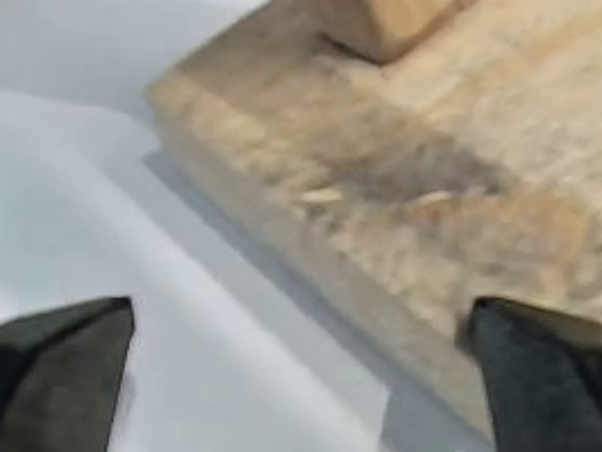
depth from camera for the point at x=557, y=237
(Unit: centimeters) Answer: 10.5
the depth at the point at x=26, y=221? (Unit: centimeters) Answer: 14.8
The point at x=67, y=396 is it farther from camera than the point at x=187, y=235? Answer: Nope
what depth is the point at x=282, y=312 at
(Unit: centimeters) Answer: 12.7
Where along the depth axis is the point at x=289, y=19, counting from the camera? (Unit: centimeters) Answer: 14.6
